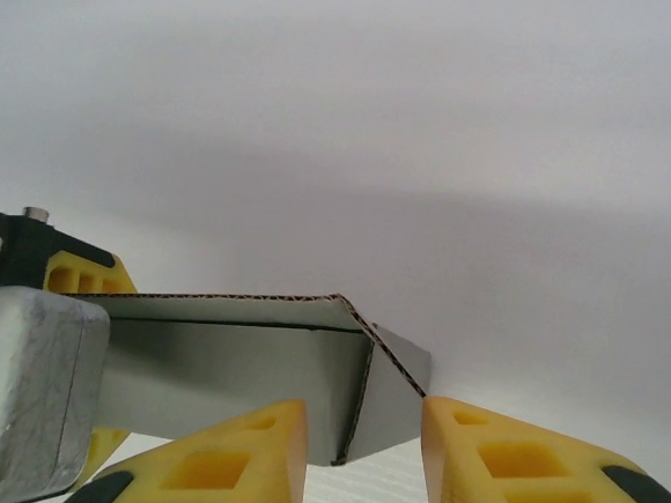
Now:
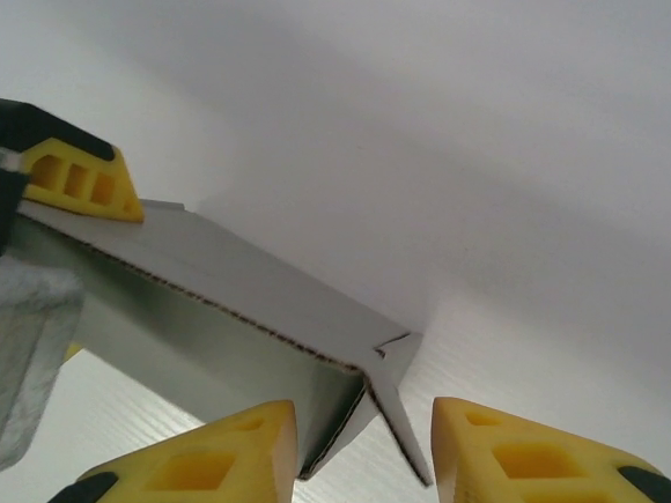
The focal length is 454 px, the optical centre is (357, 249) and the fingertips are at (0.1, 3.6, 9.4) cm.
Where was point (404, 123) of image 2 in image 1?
[368, 185]
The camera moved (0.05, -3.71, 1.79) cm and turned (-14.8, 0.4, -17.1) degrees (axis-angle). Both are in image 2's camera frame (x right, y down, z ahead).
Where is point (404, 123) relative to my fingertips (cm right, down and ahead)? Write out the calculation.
Same point in image 1: (368, 185)
Lens distortion: small
With the camera's turn undone = (368, 185) rotated by (14.8, -0.4, 17.1) degrees = (403, 66)
Disparity in y = 66 - 123 = -57 px
Pixels from centre = 66 - 249 = -183 px
Depth = (focal length · move down - pixels from centre · move ahead) / disparity = (454 · (-3.71) - (-183) · 1.79) / (-57) = (-1684.34 - (-327.57)) / (-57) = -1356.77 / (-57) = 23.8 cm
Right of the camera = (x - centre x) · depth / focal length = (404 - 357) · 23.8 / 454 = 2.5 cm
Down from the camera = (y - centre y) · depth / focal length = (123 - 249) · 23.8 / 454 = -6.6 cm
From the fingertips = (right, down, depth) - fingertips = (2.5, -6.6, 23.8) - (0.1, 3.6, 9.4) = (2.4, -10.2, 14.4) cm
If I closed now, would that point be between the fingertips? no
